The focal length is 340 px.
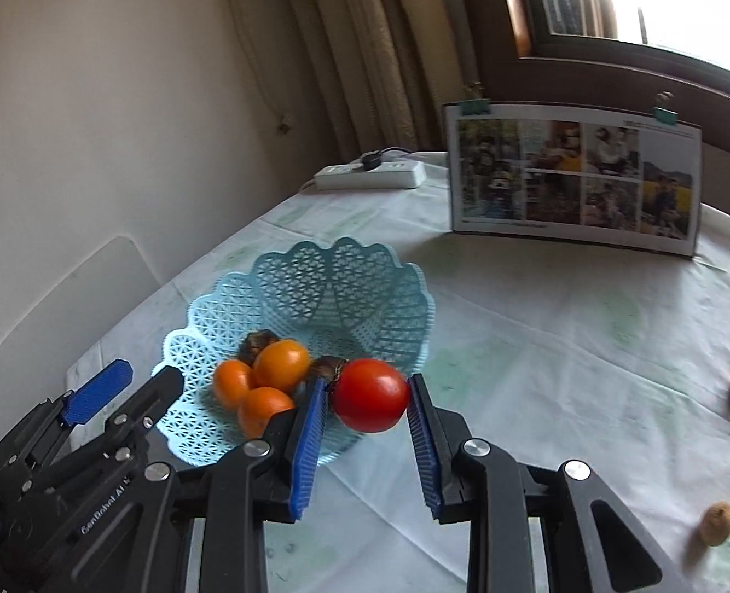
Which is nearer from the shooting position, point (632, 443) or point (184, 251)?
point (632, 443)

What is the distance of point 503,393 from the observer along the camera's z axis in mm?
204

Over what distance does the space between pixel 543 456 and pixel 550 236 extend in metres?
0.23

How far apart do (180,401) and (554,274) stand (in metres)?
0.33

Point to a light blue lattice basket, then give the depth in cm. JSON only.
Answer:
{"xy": [348, 287], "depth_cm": 29.1}

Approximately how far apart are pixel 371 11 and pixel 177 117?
0.49 meters

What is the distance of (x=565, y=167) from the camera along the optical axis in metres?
0.27

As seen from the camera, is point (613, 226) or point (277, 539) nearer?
point (277, 539)

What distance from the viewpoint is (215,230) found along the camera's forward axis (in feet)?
2.51

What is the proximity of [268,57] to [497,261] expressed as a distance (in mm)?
773

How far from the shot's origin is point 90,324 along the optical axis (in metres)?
0.59

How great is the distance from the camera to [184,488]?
0.06 m

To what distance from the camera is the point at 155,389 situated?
137 mm

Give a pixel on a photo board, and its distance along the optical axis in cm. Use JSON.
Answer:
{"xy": [575, 178], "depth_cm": 27.3}

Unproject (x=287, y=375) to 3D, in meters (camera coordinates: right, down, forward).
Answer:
(-0.054, 0.055, 0.225)

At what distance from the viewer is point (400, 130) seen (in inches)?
28.09

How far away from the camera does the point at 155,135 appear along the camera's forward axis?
581mm

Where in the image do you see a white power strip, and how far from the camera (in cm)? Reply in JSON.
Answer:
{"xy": [369, 174], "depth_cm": 50.0}

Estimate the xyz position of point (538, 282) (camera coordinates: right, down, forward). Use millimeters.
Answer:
(155, -13, 273)
